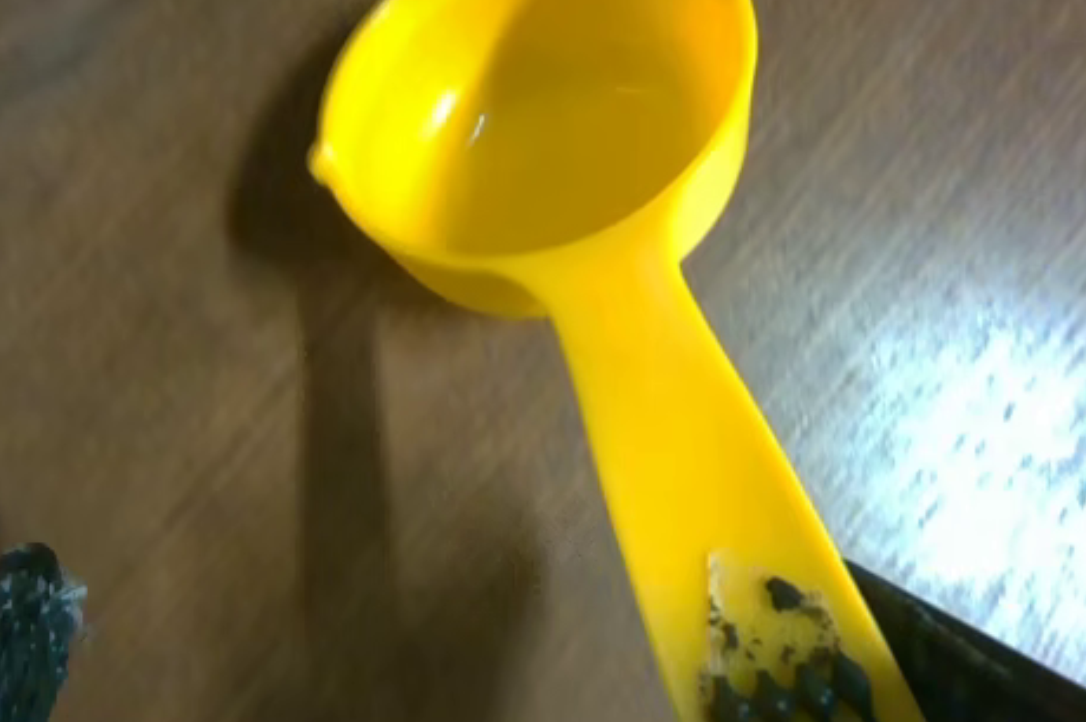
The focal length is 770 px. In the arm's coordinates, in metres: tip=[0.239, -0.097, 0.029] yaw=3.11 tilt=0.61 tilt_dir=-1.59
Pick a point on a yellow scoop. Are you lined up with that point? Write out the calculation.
Yellow scoop: at (527, 154)
Spot straight below the gripper: (440, 547)
Gap right in the picture ≈ 0.016 m
Gap up in the picture ≈ 0.073 m
Picture right, in the arm's axes = (cos(yaw), sin(yaw)) = (cos(3.11), sin(3.11)) = (-1.000, 0.032)
Picture up, in the arm's axes = (-sin(yaw), cos(yaw)) = (-0.032, -1.000)
Move = gap right × picture right + gap up × picture up = 0.016 × (-1.000, 0.032) + 0.073 × (-0.032, -1.000) = (-0.018, -0.072) m
New position = tip + move = (0.239, -0.097) + (-0.018, -0.072) = (0.221, -0.169) m
Length of the move = √((-0.018)² + (-0.072)²) = 0.074 m
Lined up (within 0.02 m)? 0.074 ≥ 0.02, so no
